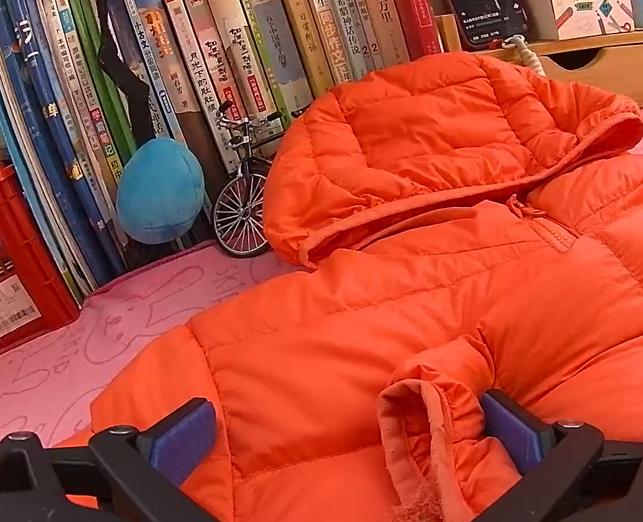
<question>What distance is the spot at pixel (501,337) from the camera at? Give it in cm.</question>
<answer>Approx. 15cm</answer>
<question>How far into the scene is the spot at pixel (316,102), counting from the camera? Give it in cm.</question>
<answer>Approx. 31cm</answer>
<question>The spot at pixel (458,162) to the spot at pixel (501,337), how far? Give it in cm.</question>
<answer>Approx. 13cm</answer>
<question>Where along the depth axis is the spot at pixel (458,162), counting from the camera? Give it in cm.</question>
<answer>Approx. 25cm</answer>
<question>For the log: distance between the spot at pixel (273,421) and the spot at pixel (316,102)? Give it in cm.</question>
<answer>Approx. 23cm</answer>
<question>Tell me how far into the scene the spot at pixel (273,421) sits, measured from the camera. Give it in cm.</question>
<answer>Approx. 15cm</answer>
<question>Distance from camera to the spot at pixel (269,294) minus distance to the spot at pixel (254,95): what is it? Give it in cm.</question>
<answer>Approx. -16cm</answer>
